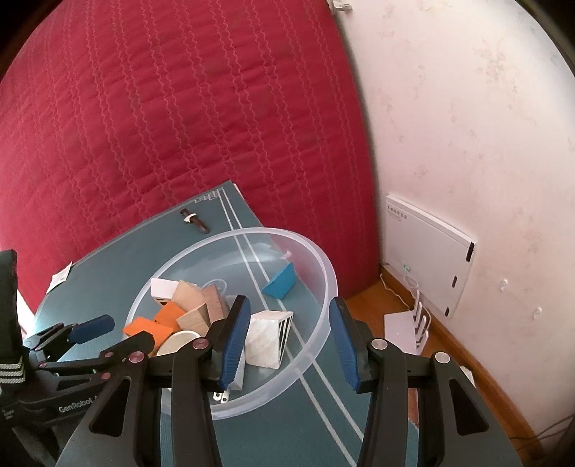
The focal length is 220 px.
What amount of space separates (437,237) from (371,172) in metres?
0.344

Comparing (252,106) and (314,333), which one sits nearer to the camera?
(314,333)

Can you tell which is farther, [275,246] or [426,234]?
[426,234]

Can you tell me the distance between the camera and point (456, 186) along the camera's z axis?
0.453 metres

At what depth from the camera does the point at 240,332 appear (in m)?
0.095

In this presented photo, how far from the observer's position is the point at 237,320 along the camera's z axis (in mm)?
95

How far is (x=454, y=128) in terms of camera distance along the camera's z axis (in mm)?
372

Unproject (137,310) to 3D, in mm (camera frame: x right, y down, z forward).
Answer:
(-172, 76, 202)

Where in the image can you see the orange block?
(141,326)

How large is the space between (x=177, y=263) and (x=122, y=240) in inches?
15.67

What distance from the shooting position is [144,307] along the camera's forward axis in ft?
0.697

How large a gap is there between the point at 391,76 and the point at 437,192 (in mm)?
376

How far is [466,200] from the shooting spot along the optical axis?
436 mm

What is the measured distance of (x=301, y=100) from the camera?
1.865ft

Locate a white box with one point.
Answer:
(428, 252)

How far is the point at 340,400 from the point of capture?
12.7cm

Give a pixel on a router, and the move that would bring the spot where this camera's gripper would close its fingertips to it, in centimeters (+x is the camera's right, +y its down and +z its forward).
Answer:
(406,327), offset (49.9, 31.6, 66.3)

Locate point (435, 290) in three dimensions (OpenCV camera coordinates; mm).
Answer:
(536, 168, 669)

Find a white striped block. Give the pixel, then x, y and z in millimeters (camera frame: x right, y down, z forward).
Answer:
(270, 338), at (-14, 74, 162)

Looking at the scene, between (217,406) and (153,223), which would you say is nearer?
(217,406)

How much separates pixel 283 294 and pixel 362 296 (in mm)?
918
